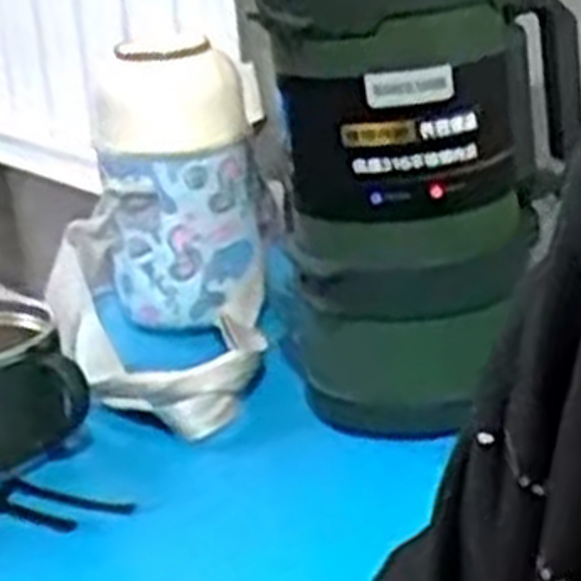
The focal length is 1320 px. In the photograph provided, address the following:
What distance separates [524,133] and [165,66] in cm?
28.8

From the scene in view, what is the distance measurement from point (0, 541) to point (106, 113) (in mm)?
326

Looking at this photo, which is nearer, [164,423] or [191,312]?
[164,423]

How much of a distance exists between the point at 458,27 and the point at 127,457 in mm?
325

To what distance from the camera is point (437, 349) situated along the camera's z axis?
0.766m

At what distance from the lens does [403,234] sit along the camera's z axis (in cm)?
74.1

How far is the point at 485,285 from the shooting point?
767 millimetres

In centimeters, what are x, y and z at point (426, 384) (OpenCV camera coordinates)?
(8.0, 5.6, 77.4)

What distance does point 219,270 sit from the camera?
0.971 meters

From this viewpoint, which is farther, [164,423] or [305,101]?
[164,423]

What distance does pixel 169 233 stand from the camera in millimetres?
961

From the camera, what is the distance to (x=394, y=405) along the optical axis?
0.782 m

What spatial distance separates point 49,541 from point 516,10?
408 mm

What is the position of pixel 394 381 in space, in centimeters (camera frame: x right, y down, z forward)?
(6.2, 5.4, 77.6)

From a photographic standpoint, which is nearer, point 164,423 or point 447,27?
point 447,27

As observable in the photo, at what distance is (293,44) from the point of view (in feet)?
2.304

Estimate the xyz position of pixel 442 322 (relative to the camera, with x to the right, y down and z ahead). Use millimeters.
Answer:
(88, 19, 761)

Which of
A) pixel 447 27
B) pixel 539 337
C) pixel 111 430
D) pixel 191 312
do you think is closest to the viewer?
pixel 539 337

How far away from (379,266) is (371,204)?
36 millimetres

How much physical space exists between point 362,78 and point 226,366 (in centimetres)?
22.4

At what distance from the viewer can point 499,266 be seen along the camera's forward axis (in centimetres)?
77.6

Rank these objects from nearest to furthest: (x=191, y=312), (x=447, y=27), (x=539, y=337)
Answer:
1. (x=539, y=337)
2. (x=447, y=27)
3. (x=191, y=312)

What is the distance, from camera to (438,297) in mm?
758
